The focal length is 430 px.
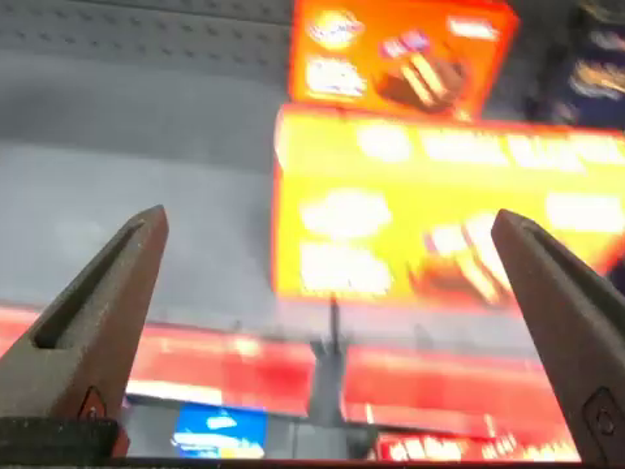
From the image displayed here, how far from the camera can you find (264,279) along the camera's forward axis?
0.28 m

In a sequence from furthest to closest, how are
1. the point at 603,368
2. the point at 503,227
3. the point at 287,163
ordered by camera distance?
the point at 287,163 > the point at 503,227 > the point at 603,368

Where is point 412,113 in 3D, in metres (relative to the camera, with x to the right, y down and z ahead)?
(0.098, -0.120, 0.425)

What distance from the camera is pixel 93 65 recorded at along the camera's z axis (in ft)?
1.39

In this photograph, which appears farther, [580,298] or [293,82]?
[293,82]

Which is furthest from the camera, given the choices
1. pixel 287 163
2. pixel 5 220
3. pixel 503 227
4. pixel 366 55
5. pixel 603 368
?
pixel 366 55

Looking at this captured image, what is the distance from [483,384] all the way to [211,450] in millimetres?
357

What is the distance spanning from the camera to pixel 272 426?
2.013 ft

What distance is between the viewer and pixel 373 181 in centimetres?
19.7

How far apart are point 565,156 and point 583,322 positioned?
157mm

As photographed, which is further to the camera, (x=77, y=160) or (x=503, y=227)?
(x=77, y=160)

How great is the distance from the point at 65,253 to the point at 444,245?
0.23m

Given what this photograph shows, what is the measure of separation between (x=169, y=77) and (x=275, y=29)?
0.384 feet

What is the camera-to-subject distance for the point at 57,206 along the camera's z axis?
298 millimetres

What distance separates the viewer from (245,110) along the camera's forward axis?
0.40 meters

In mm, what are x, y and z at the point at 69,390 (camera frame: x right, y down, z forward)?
(-40, 25, 68)

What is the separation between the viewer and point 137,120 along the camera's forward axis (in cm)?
37.3

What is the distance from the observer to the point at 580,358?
8.7 cm

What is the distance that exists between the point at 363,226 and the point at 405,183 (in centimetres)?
3.2

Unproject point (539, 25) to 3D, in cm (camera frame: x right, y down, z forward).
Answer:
(21.6, -19.9, 40.8)

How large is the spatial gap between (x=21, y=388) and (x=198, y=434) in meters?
0.47

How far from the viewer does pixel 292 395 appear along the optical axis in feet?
0.83

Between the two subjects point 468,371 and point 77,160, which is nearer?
point 468,371
